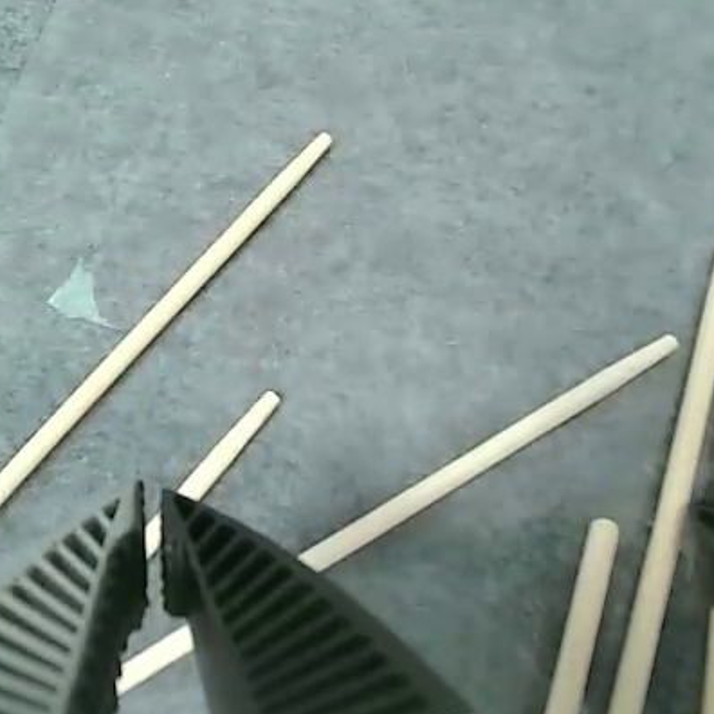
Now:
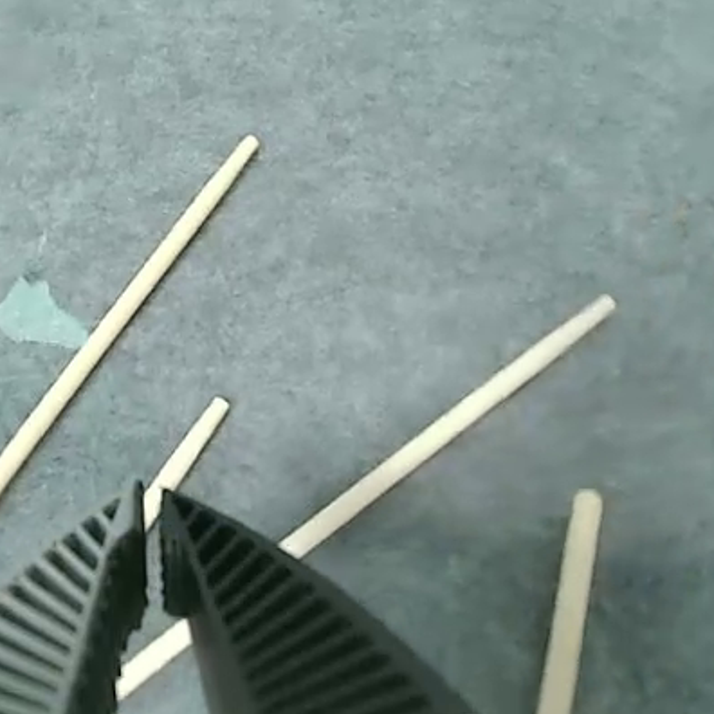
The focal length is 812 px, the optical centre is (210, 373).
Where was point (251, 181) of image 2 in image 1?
[320, 179]
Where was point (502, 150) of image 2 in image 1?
[576, 176]
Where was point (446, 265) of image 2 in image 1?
[510, 285]
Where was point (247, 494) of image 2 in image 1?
[289, 492]
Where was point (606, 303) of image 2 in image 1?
[668, 343]
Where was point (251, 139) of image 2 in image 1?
[325, 136]
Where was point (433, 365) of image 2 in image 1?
[488, 383]
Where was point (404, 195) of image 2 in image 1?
[474, 210]
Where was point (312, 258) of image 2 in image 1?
[376, 263]
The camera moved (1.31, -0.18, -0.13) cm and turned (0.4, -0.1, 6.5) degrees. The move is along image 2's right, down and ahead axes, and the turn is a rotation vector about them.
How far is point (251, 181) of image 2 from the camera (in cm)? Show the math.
Match in image 1: (320, 179)
Lens distortion: small
With the camera's turn undone = (320, 179) rotated by (-0.4, 0.1, -6.5) degrees = (299, 174)
Disparity in x = 299 - 251 = 48 px
Pixels from centre = 299 - 210 = 89 px
Depth = (focal length * move right - pixels from centre * move ahead) / disparity = (812 * 1.31 - 89 * (-0.13)) / 48 = (1063.72 - (-11.57)) / 48 = 1075.29 / 48 = 22.4 cm
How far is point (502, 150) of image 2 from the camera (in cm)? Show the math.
Match in image 1: (576, 176)
Lens distortion: small
With the camera's turn undone = (576, 176) rotated by (-0.4, 0.1, -6.5) degrees = (553, 142)
Disparity in x = 553 - 502 = 51 px
Pixels from centre = 553 - 210 = 343 px
Depth = (focal length * move right - pixels from centre * move ahead) / disparity = (812 * 1.31 - 343 * (-0.13)) / 51 = (1063.72 - (-44.59)) / 51 = 1108.31 / 51 = 21.7 cm
